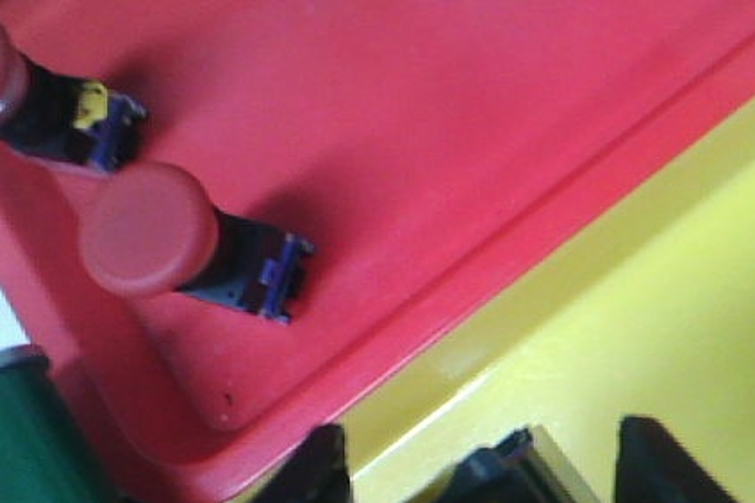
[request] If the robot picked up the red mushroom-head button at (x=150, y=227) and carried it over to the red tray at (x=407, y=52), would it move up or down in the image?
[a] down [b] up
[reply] b
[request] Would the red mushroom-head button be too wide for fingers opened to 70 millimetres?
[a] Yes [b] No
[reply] b
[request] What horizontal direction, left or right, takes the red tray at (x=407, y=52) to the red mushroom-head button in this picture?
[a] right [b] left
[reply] b
